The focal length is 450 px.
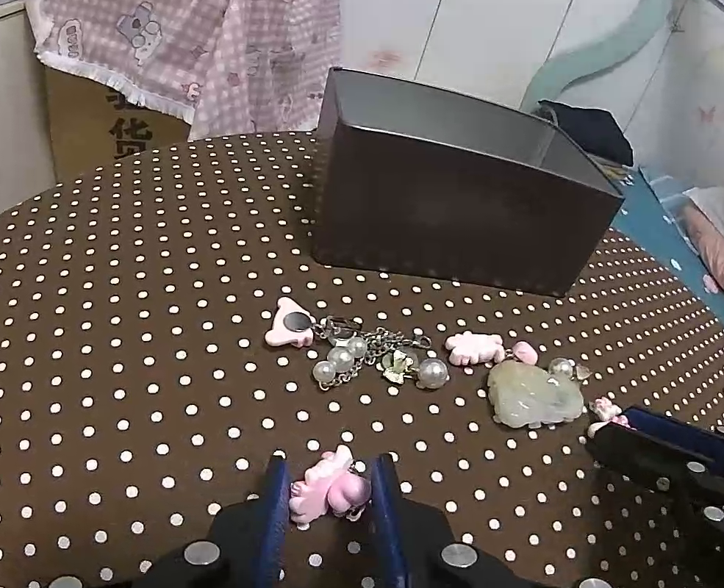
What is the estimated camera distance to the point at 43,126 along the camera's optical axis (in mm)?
784

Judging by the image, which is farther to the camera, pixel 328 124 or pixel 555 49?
pixel 555 49

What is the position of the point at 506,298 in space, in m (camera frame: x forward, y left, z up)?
(0.224, -0.073, -0.001)

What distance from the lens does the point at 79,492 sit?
10.7 cm

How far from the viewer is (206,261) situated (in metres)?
0.19

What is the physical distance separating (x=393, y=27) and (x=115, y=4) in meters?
0.95

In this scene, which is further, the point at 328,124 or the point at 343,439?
the point at 328,124

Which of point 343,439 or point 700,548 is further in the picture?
point 343,439

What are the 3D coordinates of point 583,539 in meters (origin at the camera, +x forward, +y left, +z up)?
(0.133, -0.082, -0.085)

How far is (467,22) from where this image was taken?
1286mm

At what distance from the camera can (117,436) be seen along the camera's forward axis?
0.12m

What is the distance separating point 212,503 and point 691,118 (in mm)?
1984

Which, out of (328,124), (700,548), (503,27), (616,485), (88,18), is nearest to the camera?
(700,548)

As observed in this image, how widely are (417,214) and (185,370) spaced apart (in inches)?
4.50

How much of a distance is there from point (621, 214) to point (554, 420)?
125.7cm

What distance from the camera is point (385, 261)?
0.21 metres

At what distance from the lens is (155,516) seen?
0.11 metres

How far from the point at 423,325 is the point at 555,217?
0.270 ft

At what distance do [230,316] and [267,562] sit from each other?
0.11 m

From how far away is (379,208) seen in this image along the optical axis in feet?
0.62

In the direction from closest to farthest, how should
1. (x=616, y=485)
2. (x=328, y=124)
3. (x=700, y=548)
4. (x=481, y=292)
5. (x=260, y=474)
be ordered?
(x=700, y=548) < (x=260, y=474) < (x=616, y=485) < (x=328, y=124) < (x=481, y=292)

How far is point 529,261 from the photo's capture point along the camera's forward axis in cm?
21.8

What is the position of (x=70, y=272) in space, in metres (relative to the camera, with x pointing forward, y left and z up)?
(0.170, 0.127, 0.013)
